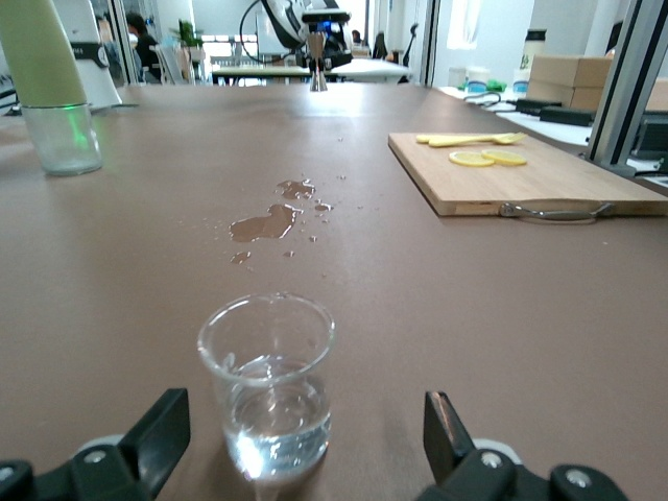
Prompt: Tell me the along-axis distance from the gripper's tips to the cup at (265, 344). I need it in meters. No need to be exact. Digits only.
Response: 0.05

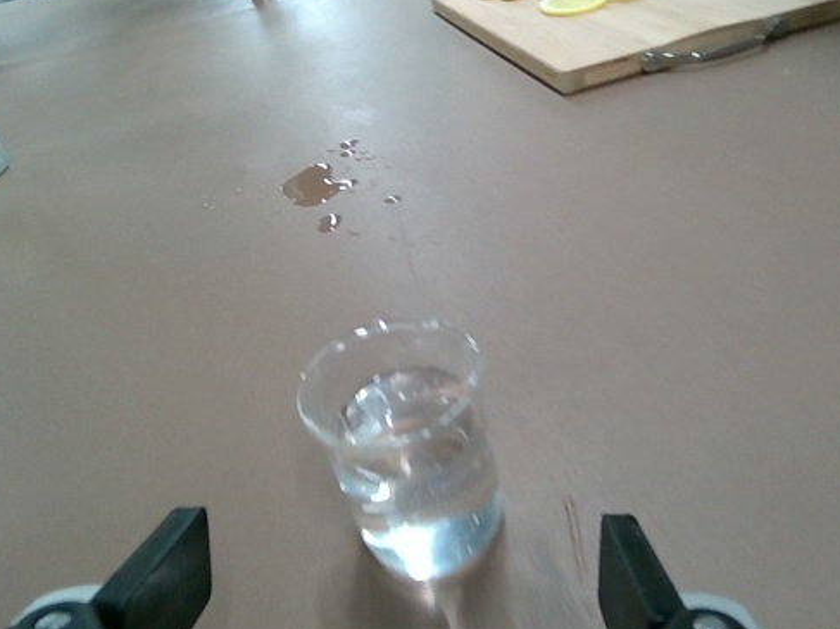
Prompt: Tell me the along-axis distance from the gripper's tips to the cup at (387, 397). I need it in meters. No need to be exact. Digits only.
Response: 0.05

